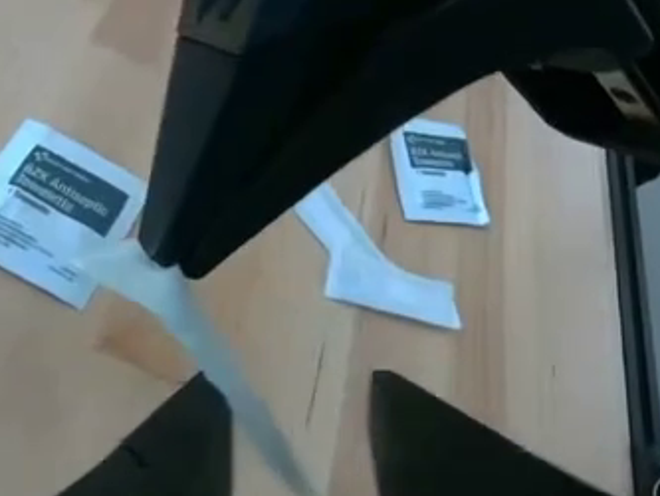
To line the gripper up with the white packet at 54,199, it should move 0.078 m to the left and 0.007 m up.
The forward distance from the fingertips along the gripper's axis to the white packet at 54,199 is 0.121 m.
